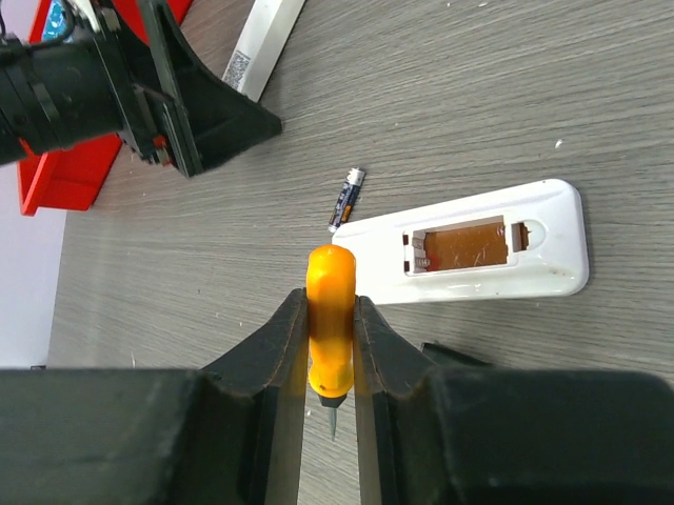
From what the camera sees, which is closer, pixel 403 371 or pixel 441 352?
pixel 403 371

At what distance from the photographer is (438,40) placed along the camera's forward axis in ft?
0.76

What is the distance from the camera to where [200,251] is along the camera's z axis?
375 mm

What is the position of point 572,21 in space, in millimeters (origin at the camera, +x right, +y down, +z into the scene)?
(106, -105, 185)

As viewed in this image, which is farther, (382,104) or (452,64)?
(382,104)

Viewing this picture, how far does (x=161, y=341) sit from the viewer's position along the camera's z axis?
40.6 centimetres

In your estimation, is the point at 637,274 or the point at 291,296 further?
the point at 637,274

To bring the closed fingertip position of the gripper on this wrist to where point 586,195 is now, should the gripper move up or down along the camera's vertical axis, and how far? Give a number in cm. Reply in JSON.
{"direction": "up", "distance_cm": 4.2}

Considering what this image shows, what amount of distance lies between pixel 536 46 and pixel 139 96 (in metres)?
0.22

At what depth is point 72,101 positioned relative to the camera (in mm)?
233

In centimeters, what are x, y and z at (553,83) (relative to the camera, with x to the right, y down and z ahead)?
(9.9, -7.8, 18.8)

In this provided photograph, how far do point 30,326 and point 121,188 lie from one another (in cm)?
36.7

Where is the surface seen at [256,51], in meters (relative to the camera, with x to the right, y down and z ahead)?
(-0.063, -0.154, 0.313)

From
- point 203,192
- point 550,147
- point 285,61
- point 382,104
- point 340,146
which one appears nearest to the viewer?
point 550,147

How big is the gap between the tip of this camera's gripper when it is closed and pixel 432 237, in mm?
79

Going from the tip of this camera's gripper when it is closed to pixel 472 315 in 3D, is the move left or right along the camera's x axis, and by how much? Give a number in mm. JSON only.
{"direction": "right", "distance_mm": 69}

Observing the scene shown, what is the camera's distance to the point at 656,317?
0.15 metres

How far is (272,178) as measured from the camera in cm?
31.7

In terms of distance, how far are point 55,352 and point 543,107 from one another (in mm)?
717

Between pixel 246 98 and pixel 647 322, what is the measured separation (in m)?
0.25

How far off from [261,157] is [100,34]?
0.13 meters

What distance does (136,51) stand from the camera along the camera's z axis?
0.28 m

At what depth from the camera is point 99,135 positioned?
25.8 cm

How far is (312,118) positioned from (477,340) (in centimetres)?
18.8

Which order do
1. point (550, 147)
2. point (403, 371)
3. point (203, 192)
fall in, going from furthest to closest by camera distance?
point (203, 192) > point (550, 147) > point (403, 371)

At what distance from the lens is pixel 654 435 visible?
0.101 feet

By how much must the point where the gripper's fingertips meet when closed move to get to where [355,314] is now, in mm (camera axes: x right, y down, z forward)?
(8, 1, -22)
